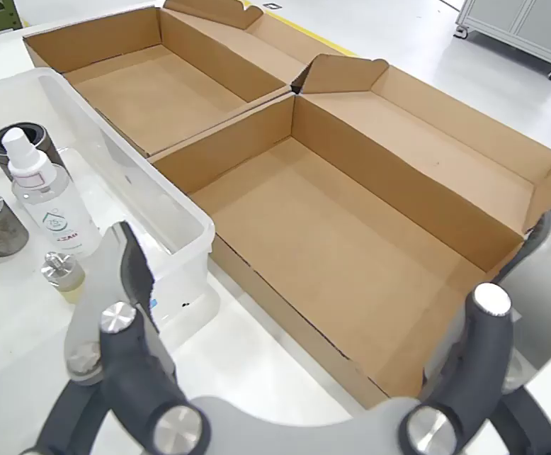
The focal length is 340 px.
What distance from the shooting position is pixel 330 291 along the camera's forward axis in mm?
339

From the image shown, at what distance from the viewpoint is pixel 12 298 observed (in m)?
0.329

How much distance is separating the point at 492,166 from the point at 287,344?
0.388 metres

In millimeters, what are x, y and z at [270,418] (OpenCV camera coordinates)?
(-4, 149, 278)

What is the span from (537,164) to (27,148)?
600 mm

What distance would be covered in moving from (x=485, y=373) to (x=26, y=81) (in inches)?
18.42

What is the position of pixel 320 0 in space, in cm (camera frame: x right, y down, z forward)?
(32.4, -174.8, 242.5)

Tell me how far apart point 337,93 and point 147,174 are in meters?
0.309

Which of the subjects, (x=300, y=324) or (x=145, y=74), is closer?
(x=300, y=324)

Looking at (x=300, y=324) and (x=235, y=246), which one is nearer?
(x=300, y=324)

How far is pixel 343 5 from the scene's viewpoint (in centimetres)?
240.8

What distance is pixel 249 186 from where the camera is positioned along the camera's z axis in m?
0.418

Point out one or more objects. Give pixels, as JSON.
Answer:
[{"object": "sleeve", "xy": [33, 137]}]

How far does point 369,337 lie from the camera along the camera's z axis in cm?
31.3

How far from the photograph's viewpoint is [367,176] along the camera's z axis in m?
0.416

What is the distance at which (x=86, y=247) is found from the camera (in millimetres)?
341

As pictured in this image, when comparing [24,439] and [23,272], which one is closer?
[24,439]

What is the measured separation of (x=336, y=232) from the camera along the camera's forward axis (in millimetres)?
384
